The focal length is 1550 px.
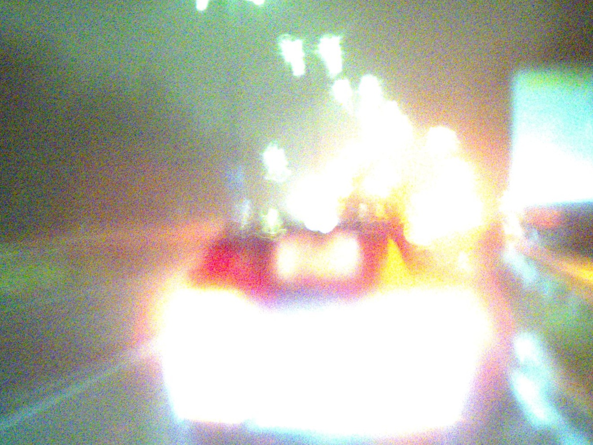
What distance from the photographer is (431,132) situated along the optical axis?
40.4m

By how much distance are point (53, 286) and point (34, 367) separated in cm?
1450

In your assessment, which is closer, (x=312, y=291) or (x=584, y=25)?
(x=312, y=291)

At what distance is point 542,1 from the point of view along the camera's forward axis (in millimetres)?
39820

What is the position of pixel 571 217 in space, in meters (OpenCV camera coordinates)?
(7.07, -0.13, 40.03)

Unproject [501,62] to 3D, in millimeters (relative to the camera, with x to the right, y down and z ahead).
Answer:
(5278, -4102, 40122)

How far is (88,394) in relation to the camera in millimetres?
12769

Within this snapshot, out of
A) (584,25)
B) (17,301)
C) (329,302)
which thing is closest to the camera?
(329,302)

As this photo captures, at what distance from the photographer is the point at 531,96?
4009cm

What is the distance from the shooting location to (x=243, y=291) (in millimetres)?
8060

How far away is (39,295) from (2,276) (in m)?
0.90

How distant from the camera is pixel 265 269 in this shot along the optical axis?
8.12 meters

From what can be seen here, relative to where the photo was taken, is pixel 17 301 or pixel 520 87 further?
pixel 520 87

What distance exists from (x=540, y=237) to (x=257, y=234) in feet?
105

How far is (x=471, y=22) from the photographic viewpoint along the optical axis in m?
40.1

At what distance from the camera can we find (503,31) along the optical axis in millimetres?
40101

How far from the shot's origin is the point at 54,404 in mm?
12322

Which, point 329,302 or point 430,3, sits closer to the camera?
point 329,302

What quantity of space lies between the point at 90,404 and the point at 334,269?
4.75 metres

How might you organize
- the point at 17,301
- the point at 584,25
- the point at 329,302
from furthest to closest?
the point at 584,25
the point at 17,301
the point at 329,302

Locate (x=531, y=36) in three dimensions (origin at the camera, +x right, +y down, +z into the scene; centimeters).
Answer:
(603, -474, 3997)

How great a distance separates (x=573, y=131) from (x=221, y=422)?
33.0 m

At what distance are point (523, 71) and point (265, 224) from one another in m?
32.7
